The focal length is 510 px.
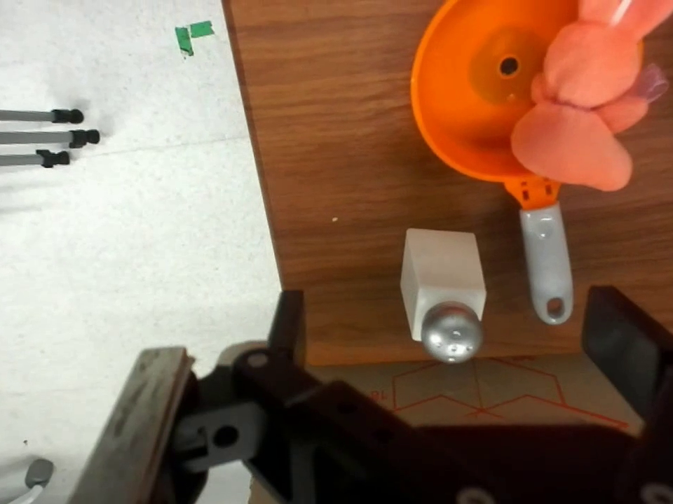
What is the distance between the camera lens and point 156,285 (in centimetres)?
118.4

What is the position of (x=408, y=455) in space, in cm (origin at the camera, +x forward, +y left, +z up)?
(7.8, -1.1, -3.1)

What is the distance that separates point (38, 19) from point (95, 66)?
0.121 metres

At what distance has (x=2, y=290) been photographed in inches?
48.44

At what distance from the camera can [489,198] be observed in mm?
261

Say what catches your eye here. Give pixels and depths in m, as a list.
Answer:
- orange pan (449,111): 0.231 m
- pink plush bunny (585,70): 0.190 m
- white shaker (444,262): 0.239 m

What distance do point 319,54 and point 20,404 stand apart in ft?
4.912

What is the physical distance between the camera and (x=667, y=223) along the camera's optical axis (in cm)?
25.7

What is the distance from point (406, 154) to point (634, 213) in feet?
0.395

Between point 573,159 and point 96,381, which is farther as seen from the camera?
point 96,381

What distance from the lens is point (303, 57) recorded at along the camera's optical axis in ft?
0.797

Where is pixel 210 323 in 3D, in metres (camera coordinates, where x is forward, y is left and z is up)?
(1.217, 0.295, -0.169)

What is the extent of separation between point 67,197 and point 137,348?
0.396 m

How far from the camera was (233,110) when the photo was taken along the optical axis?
0.996m

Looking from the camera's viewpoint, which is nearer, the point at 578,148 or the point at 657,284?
the point at 578,148

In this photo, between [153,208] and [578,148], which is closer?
[578,148]

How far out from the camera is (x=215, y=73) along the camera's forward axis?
3.176ft

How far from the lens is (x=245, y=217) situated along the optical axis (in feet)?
3.576
